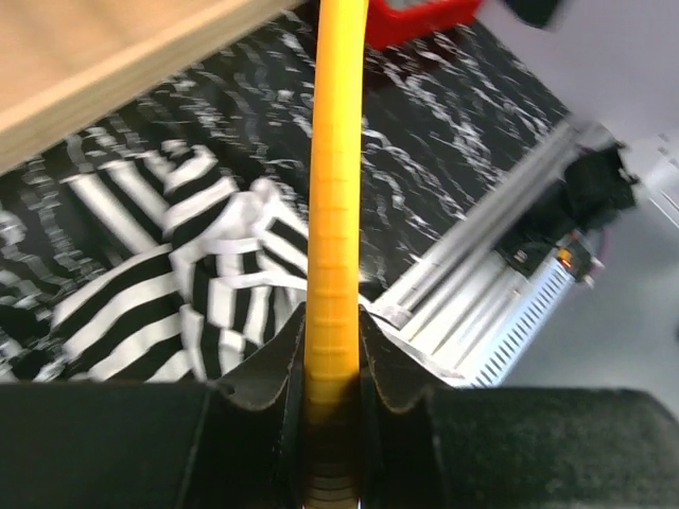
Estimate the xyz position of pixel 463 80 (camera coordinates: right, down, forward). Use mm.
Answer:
(205, -301, 692)

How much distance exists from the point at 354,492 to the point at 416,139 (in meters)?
0.573

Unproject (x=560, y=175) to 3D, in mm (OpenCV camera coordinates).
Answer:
(364, -137, 680)

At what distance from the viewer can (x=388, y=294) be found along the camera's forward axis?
49.6 centimetres

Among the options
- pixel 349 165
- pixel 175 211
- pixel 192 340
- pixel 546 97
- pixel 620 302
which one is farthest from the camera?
pixel 546 97

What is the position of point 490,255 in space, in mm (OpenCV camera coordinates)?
(205, -5, 567)

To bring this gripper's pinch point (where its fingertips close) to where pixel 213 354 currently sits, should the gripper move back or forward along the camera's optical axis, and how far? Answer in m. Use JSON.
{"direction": "forward", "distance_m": 0.211}

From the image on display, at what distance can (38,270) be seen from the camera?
0.386m

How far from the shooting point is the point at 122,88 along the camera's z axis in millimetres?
461

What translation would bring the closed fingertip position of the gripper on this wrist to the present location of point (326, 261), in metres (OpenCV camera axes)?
(-0.001, -0.019, -0.059)

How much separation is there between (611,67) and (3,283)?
0.905 metres

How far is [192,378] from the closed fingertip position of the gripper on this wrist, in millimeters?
264

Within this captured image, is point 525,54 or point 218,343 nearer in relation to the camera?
point 218,343

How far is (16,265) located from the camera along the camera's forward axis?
15.04 inches

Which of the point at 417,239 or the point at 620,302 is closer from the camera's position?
the point at 417,239

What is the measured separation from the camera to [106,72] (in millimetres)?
430

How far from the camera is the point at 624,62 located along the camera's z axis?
2.240ft

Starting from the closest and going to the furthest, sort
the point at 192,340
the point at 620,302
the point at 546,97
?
the point at 192,340 < the point at 620,302 < the point at 546,97

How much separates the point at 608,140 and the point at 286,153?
61.5 centimetres

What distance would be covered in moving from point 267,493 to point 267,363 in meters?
0.027

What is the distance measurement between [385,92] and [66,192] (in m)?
0.443

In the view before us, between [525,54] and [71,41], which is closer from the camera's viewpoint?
[71,41]

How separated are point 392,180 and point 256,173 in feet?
0.600

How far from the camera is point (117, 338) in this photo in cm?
34.4

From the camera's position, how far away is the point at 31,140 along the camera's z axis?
0.409 m

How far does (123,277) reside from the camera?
1.212 feet

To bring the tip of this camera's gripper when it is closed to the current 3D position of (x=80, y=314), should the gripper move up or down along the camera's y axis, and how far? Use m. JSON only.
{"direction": "down", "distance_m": 0.029}
